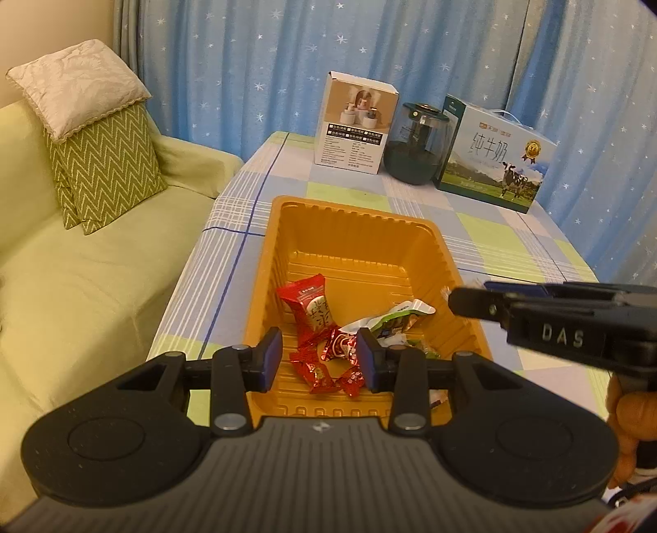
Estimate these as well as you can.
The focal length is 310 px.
Q1. Between the red packet at (310, 306) and the green-and-white packet at (393, 320), how far is it? [inches]
A1. 3.4in

Q2. What is the distance between the orange tray at (263, 262) and the spot at pixel (465, 413), measured point to point? [inches]
A2. 9.3in

Q3. From the camera, how far is the red packet at (310, 306)? [inches]
A3. 10.9in

Q4. The spot at pixel (214, 106) — depth? [inches]
A4. 40.6in

Q5. Is the spot at pixel (84, 100) nearer to the camera than the green-and-white packet at (393, 320), or the other way round?
A5. The green-and-white packet at (393, 320)

Q6. Give me the depth of the orange tray at (263, 262). [inches]
A6. 10.9in

